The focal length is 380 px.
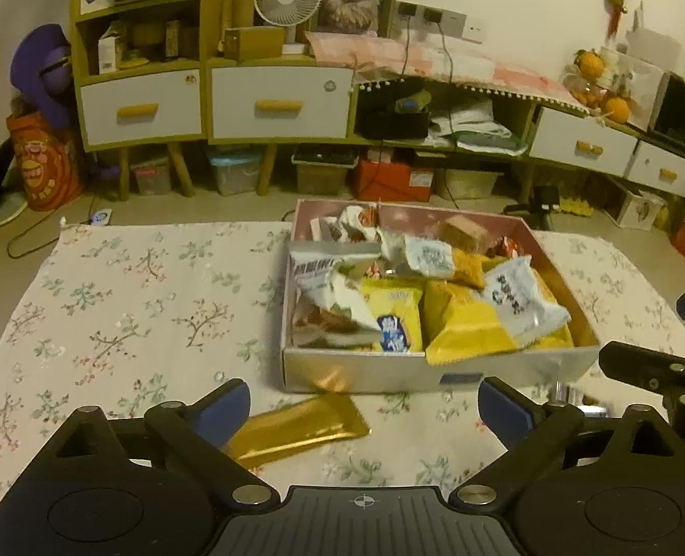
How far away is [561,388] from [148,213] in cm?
108.7

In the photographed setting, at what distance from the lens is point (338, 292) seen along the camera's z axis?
26.2cm

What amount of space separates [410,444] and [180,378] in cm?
17.4

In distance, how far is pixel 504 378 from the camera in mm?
263

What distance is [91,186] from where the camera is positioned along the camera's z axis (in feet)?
3.463

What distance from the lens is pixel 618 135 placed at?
0.990m

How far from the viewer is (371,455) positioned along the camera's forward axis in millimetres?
232

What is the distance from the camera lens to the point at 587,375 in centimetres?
28.8

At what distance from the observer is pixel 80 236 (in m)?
0.385

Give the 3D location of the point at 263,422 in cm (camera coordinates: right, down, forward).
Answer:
(-5.2, 9.3, 23.2)

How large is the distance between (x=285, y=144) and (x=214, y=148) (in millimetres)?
208

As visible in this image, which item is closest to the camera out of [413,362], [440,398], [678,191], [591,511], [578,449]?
[591,511]

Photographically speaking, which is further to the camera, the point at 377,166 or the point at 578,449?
the point at 377,166

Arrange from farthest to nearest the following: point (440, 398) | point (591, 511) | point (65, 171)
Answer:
1. point (65, 171)
2. point (440, 398)
3. point (591, 511)

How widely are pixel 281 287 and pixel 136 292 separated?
0.466 feet

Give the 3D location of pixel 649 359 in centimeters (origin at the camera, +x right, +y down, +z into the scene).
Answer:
(13.2, 3.4, 12.3)

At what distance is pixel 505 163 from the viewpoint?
110.0 cm

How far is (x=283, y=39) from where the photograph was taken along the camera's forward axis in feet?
3.055

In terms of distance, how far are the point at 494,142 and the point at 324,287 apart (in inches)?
38.08

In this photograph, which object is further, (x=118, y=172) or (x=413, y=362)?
(x=118, y=172)

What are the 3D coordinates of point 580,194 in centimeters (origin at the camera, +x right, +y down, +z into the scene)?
(96.9, -35.4, 133.2)

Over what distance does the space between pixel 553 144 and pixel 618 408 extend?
3.320 feet

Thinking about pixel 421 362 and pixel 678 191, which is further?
pixel 678 191
